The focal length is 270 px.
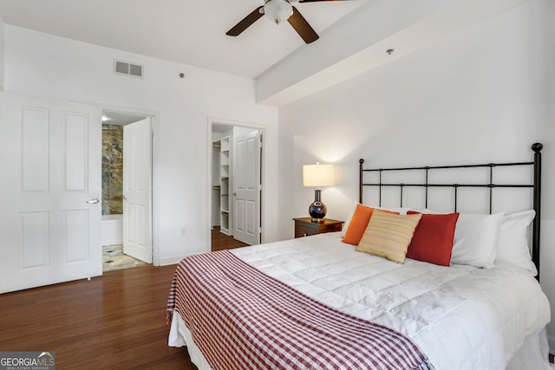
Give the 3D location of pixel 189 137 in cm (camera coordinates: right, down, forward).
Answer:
(-130, -70, 400)

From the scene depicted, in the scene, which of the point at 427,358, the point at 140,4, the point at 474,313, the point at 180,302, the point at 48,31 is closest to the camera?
the point at 427,358

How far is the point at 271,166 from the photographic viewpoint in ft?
15.7

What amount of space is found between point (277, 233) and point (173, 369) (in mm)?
3203

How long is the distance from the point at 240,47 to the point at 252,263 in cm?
270

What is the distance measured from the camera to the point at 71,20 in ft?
9.26

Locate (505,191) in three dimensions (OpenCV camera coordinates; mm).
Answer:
(1757, 54, 2096)

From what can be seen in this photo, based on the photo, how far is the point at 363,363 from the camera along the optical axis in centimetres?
86

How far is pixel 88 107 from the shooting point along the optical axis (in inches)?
128

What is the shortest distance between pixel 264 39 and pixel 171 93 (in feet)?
5.14

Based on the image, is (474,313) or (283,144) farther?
(283,144)

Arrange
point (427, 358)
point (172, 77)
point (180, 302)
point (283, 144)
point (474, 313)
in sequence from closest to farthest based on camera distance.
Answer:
point (427, 358) < point (474, 313) < point (180, 302) < point (172, 77) < point (283, 144)

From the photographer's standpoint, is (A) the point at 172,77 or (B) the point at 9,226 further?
(A) the point at 172,77

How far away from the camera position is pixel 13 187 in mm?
2891

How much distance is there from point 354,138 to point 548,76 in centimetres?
174

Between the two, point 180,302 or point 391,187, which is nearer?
point 180,302

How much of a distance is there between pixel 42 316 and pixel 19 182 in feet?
4.88

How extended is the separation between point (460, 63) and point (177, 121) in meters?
3.39

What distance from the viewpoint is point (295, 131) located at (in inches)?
173

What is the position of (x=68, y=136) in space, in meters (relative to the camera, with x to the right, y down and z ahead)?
(-2.43, -0.57, 3.17)

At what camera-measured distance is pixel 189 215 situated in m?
4.03

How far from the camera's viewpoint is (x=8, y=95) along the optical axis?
9.30ft

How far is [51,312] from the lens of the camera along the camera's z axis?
2.46 meters
